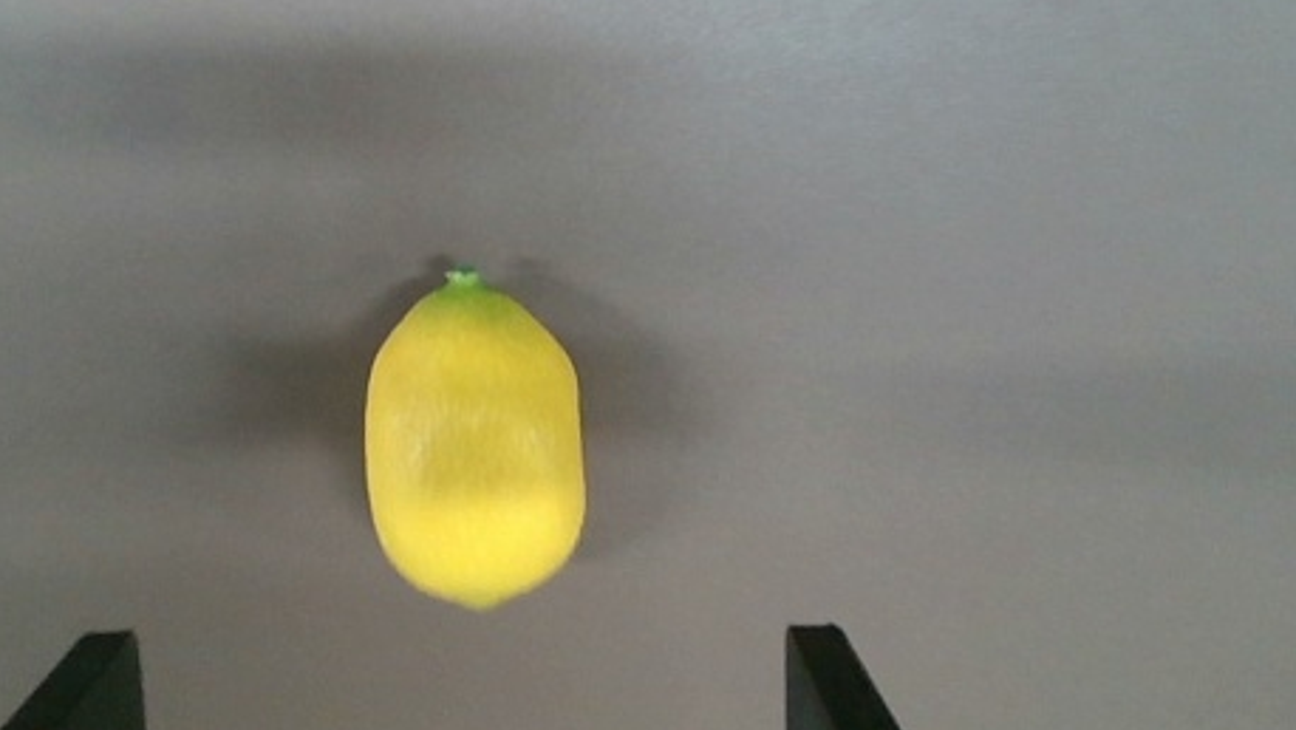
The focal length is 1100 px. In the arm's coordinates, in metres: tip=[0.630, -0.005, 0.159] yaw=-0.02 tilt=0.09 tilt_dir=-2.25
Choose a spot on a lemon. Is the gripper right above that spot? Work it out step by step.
Lemon: pixel (471, 442)
Going straight down, the gripper lands at: (518, 390)
Error right in the picture ≈ -0.012 m
Error up in the picture ≈ -0.011 m
Picture right, in the arm's axes = (cos(yaw), sin(yaw)) = (cos(-0.02), sin(-0.02)) = (1.000, -0.020)
Picture up, in the arm's axes = (-sin(yaw), cos(yaw)) = (0.020, 1.000)
Move = error right · picture right + error up · picture up = -0.012 · (1.000, -0.020) + (-0.011) · (0.020, 1.000) = (-0.012, -0.011) m
New position = tip + move = (0.630, -0.005) + (-0.012, -0.011) = (0.618, -0.016) m
Length of the move = √((-0.012)² + (-0.011)²) = 0.016 m
Lined up (within 0.02 m)? 0.016 < 0.02, so yes
